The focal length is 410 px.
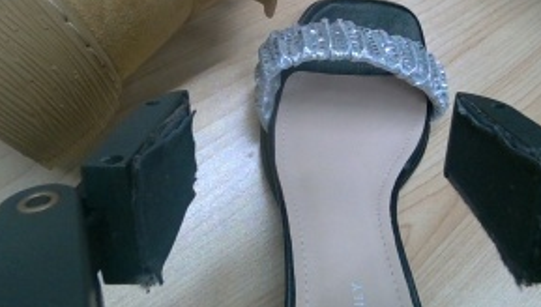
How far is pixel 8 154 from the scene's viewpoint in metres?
0.19

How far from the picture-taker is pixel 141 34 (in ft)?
0.54

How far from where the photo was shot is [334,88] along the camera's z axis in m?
0.20

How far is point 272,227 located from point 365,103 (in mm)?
78

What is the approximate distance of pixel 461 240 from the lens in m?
0.20

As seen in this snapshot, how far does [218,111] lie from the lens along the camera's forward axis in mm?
210

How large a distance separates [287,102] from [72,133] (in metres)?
0.10

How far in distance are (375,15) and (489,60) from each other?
0.275 feet

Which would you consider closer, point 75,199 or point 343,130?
point 75,199

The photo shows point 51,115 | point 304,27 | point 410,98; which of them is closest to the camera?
point 51,115

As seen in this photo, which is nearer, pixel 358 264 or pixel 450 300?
pixel 358 264

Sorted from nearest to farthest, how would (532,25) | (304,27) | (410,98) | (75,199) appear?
(75,199) → (304,27) → (410,98) → (532,25)

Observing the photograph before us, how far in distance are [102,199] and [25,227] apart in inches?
0.49

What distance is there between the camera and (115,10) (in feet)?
0.49

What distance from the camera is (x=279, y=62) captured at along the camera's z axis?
177 mm

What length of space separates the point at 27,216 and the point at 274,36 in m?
0.14

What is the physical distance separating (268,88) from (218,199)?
57 mm

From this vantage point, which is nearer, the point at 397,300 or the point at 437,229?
the point at 397,300

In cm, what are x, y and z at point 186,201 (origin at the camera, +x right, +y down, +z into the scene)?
(-2.1, 1.2, 10.4)

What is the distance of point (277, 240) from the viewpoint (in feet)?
0.62

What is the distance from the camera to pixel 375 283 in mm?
149

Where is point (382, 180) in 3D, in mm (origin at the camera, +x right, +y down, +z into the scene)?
(51, 12, 183)

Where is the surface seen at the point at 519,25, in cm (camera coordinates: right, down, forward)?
(16.8, -8.6, 25.7)
